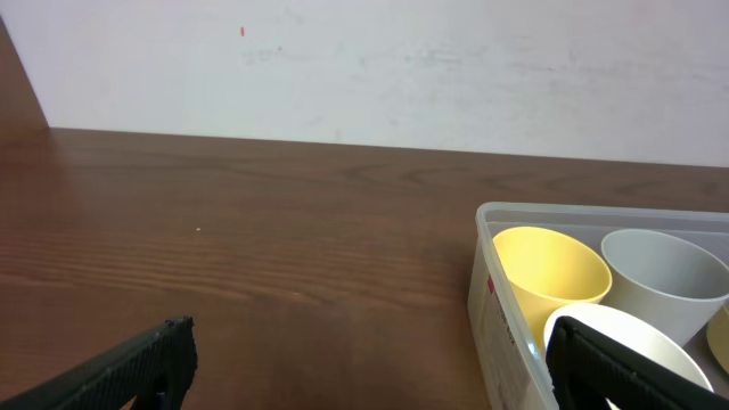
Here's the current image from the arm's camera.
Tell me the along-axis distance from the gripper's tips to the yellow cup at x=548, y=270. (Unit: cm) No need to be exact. The yellow cup at x=548, y=270: 16 centimetres.
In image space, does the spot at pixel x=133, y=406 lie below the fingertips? Yes.
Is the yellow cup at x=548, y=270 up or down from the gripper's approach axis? It's down.
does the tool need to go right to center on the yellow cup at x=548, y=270 yes
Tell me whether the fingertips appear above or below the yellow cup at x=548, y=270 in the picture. In the picture, the fingertips are below the yellow cup at x=548, y=270.
